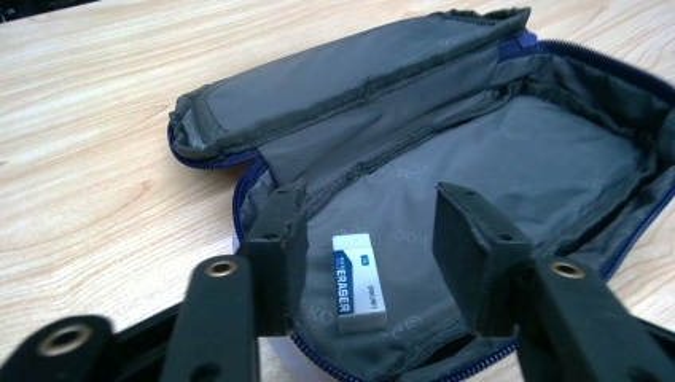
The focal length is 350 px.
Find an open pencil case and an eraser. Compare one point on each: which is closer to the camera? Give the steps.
Open pencil case: pixel (510, 152), depth ≈ 19.5 cm
Eraser: pixel (358, 280), depth ≈ 14.1 cm
Compare the depths: 14.1 < 19.5
Closer to the camera: eraser
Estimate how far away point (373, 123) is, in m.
0.184
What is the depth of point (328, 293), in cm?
14.7
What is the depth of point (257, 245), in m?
0.071
